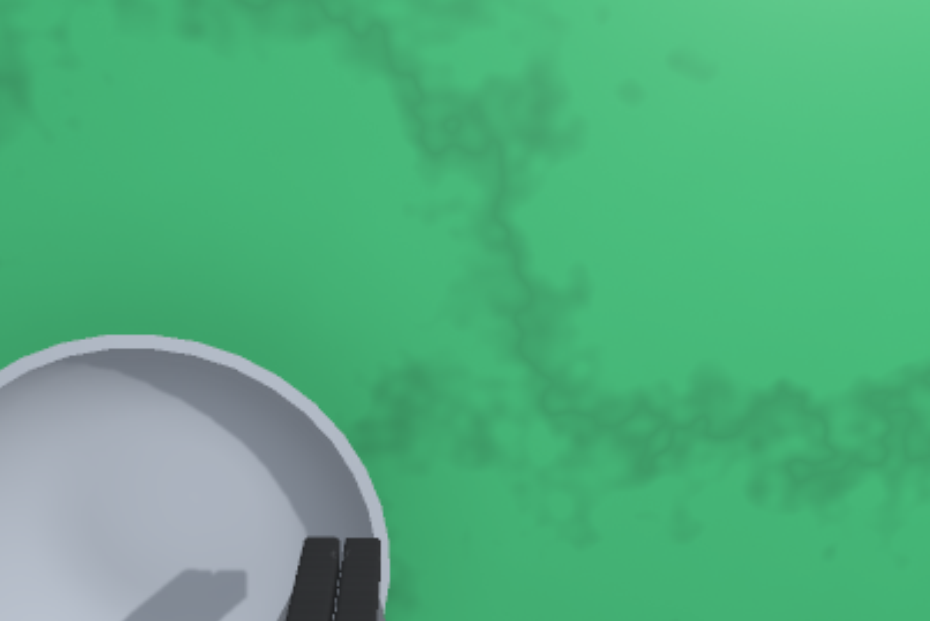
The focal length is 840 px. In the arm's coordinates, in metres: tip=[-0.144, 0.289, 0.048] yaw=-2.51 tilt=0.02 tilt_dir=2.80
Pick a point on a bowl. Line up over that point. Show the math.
Bowl: pixel (125, 539)
Going straight down, the gripper lands at: (349, 491)
Offset right in the image ≈ -0.056 m
Offset up in the image ≈ -0.019 m
Image right, in the arm's axes = (cos(yaw), sin(yaw)) = (cos(-2.51), sin(-2.51)) = (-0.807, -0.590)
Image up, in the arm's axes = (-sin(yaw), cos(yaw)) = (0.590, -0.807)
Move = offset right * image right + offset up * image up = -0.056 * (-0.807, -0.590) + (-0.019) * (0.590, -0.807) = (0.034, 0.048) m
New position = tip + move = (-0.144, 0.289) + (0.034, 0.048) = (-0.110, 0.337) m
Length of the move = sqrt(0.034^2 + 0.048^2) = 0.059 m
Lined up already (within 0.02 m)? 0.059 >= 0.02, so no
